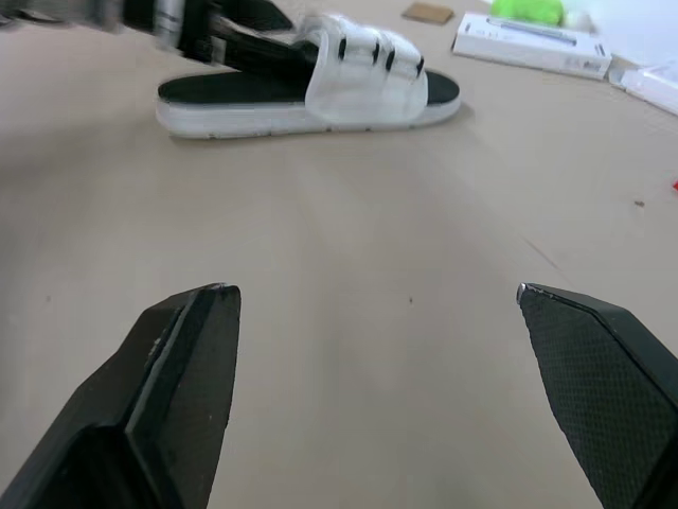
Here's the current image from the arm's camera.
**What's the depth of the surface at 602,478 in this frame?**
roughly 7.0 cm

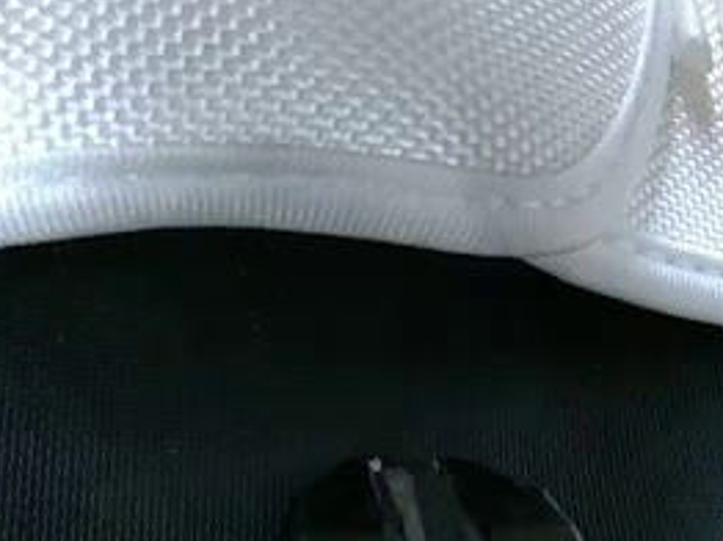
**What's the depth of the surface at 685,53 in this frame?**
roughly 11.2 cm

